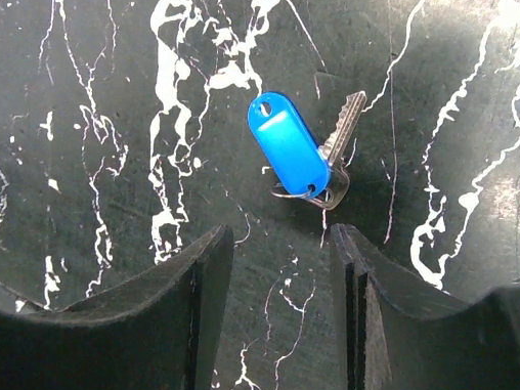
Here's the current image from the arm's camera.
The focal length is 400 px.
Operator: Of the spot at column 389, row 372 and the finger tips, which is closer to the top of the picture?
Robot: The finger tips are closer to the top edge than the spot at column 389, row 372.
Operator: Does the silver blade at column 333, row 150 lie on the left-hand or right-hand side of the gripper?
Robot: For the silver blade at column 333, row 150, it's right.
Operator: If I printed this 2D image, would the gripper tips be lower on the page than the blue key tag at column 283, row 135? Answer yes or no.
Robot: Yes.
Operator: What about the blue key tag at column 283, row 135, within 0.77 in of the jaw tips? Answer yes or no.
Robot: No
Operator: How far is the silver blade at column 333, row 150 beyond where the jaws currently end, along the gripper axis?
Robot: The silver blade at column 333, row 150: 3.6 cm.
